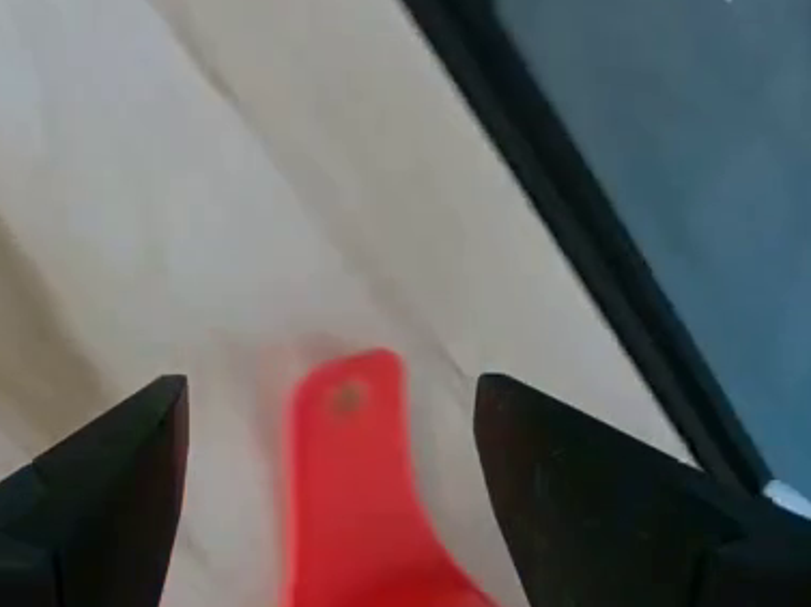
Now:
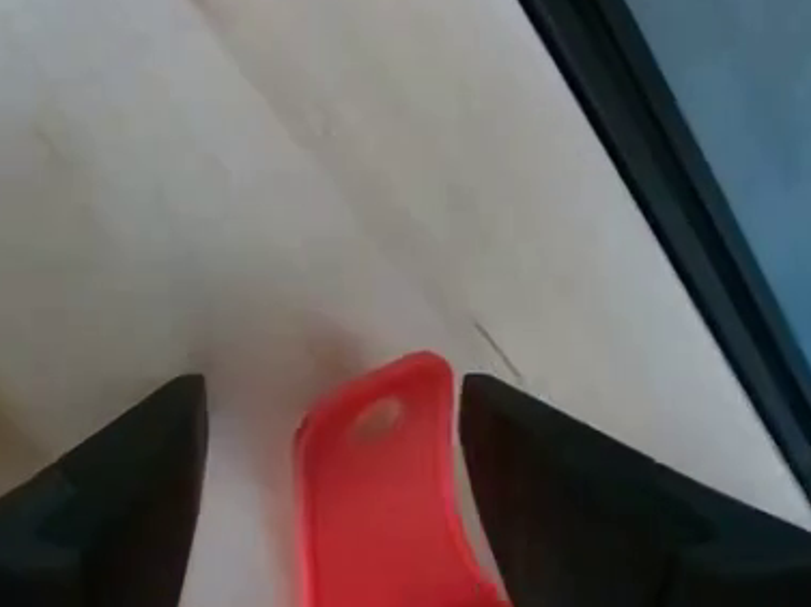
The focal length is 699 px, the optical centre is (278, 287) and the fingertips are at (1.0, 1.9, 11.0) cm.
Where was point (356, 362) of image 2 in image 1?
[329, 354]
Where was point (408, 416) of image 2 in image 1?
[372, 397]
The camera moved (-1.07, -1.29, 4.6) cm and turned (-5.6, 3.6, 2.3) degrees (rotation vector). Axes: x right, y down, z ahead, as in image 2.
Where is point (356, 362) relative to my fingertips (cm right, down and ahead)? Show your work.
In image 1: (329, 354)
Lens distortion: small
Corrected for the turn = (329, 354) rotated by (5.6, -3.6, -2.3) degrees = (286, 284)
Parallax in y = 284 - 362 = -78 px
Pixels from centre = 284 - 287 = -3 px
Depth = (focal length × move down - pixels from centre × move ahead) / parallax = (699 × (-1.29) - (-3) × 4.6) / (-78) = (-901.71 - (-13.8)) / (-78) = -887.91 / (-78) = 11.4 cm
Right of the camera = (x - centre x) × depth / focal length = (356 - 278) × 11.4 / 699 = 1.3 cm
Down from the camera = (y - centre y) × depth / focal length = (362 - 287) × 11.4 / 699 = 1.2 cm
From the fingertips = (right, down, depth) - fingertips = (1.3, 1.2, 11.4) - (1.0, 1.9, 11.0) = (0.3, -0.7, 0.4) cm
Between the fingers? maybe
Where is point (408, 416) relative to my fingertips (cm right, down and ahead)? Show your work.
In image 1: (372, 397)
Lens distortion: small
Corrected for the turn = (372, 397) rotated by (5.6, -3.6, -2.3) degrees = (330, 324)
Parallax in y = 324 - 416 = -92 px
Pixels from centre = 324 - 287 = 37 px
Depth = (focal length × move down - pixels from centre × move ahead) / parallax = (699 × (-1.29) - 37 × 4.6) / (-92) = (-901.71 - 170.2) / (-92) = -1071.91 / (-92) = 11.7 cm
Right of the camera = (x - centre x) × depth / focal length = (408 - 278) × 11.7 / 699 = 2.2 cm
Down from the camera = (y - centre y) × depth / focal length = (416 - 287) × 11.7 / 699 = 2.2 cm
From the fingertips = (right, down, depth) - fingertips = (2.2, 2.2, 11.7) - (1.0, 1.9, 11.0) = (1.2, 0.3, 0.7) cm
Between the fingers? maybe
